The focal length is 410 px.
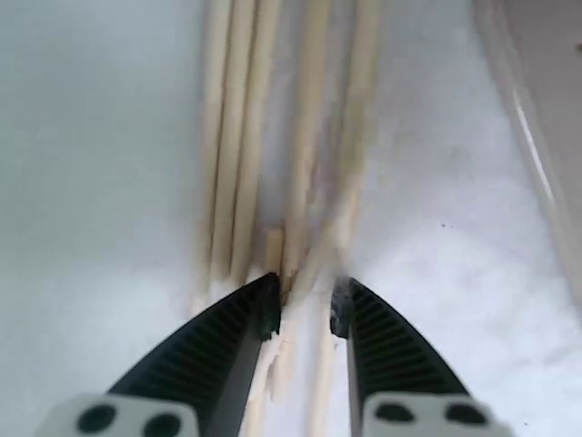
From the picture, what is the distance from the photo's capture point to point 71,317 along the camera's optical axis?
0.515 feet

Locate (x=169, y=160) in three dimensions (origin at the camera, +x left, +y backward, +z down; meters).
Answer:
(0.039, -0.140, -0.017)

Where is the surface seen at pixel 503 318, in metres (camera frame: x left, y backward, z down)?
(-0.083, -0.158, 0.040)

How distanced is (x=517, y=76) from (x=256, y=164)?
8.4 cm

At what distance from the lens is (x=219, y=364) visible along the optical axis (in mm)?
93

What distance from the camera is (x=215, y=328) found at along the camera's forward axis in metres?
0.105

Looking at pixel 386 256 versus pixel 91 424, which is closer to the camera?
pixel 91 424

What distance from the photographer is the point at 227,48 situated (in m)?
0.124

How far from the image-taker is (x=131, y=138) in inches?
5.36

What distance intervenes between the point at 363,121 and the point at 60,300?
0.416 feet

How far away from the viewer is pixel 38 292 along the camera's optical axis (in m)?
0.152

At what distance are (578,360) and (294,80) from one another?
158 mm

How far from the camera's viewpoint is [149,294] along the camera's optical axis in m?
0.157

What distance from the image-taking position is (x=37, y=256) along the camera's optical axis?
0.483 feet

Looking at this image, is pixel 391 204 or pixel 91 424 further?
pixel 391 204

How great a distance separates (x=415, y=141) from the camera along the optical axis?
13.5cm

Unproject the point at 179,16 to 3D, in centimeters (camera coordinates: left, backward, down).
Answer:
(3.2, -12.4, -5.9)

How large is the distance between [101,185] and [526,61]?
139mm

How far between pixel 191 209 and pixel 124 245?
0.028 meters

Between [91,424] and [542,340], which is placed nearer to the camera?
[91,424]
